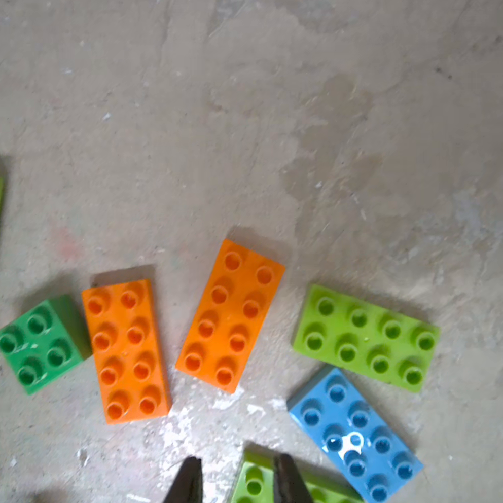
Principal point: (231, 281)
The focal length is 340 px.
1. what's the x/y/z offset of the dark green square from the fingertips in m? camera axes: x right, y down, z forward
(-0.091, -0.022, 0.063)
